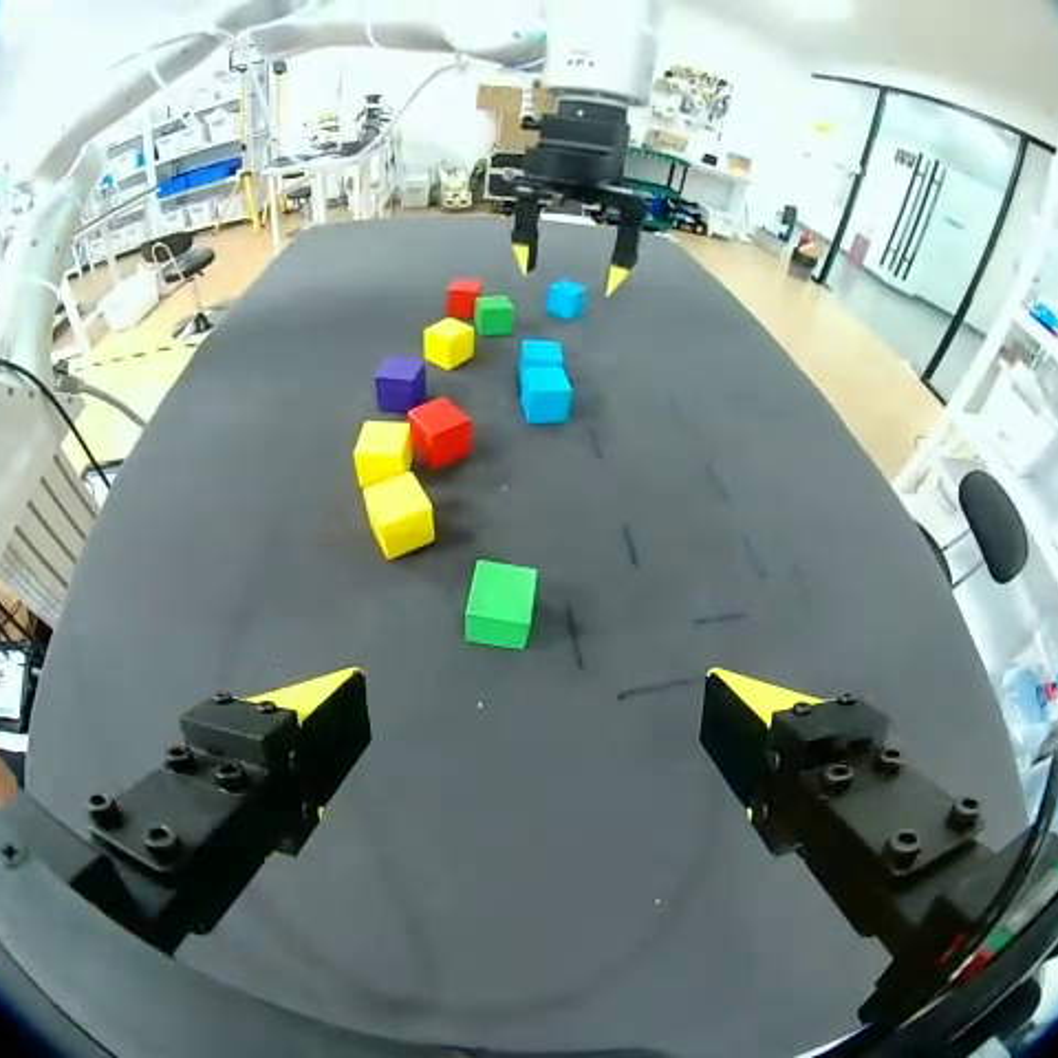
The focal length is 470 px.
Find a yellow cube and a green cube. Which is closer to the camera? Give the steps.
Yellow cube: pixel (397, 505), depth ≈ 23.4 cm
Green cube: pixel (501, 589), depth ≈ 21.1 cm
Compare the depths: 21.1 < 23.4
Closer: green cube
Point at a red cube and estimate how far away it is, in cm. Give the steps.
Position in the image: (441, 430)
Endpoints: (431, 402), (452, 463)
Size in the image = √((452 - 431)² + (463 - 402)²) = 65 px
Physical size ≈ 4.2 cm
Distance from the camera = focal length · physical size / size in the image = 470 · 4.2 / 65 = 30.4 cm
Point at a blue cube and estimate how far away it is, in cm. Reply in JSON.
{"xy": [565, 296], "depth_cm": 44.2}
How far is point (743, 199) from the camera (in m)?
3.482
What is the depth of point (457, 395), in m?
0.350
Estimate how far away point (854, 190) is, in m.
2.807
